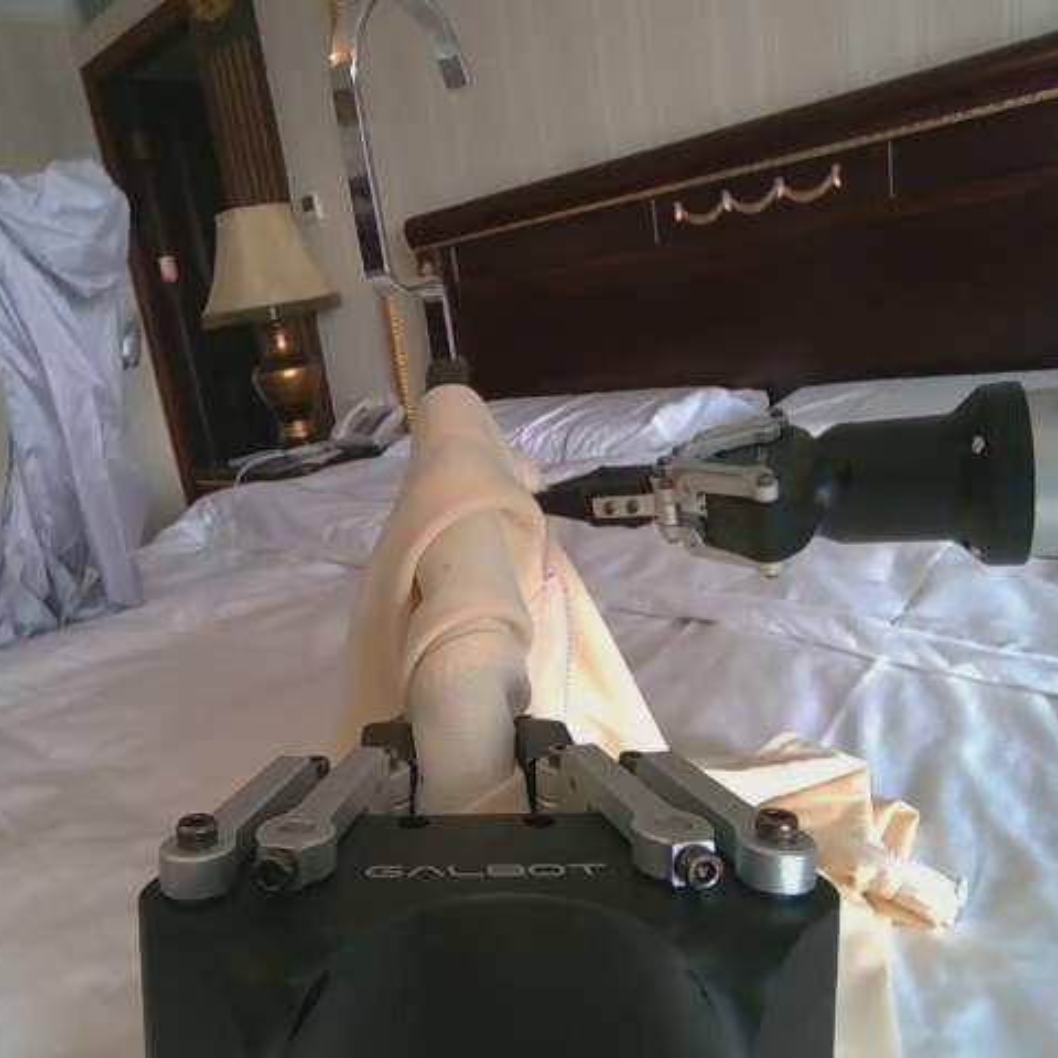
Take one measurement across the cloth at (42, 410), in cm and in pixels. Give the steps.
True size ≈ 62.5 cm
Edges: (42, 173), (42, 631)
Apparent size = 631 − 173 = 458 px
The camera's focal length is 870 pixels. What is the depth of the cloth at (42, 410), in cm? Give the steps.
Depth = focal length × true size / apparent size = 870 × 62.5 / 458 = 118.7 cm
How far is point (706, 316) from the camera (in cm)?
191.1
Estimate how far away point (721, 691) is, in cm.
73.6
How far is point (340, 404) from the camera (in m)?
2.973
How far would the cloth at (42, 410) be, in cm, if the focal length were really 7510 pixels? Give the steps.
Depth = focal length × true size / apparent size = 7510 × 62.5 / 458 = 1024.8 cm
